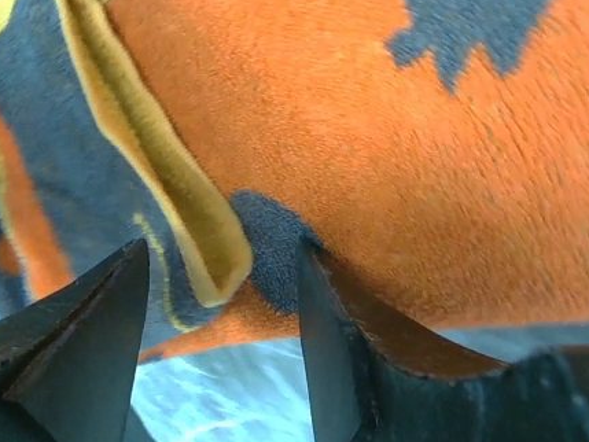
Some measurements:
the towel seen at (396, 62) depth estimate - 10.7 cm
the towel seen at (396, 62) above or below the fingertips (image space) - Above
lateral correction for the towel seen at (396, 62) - Right
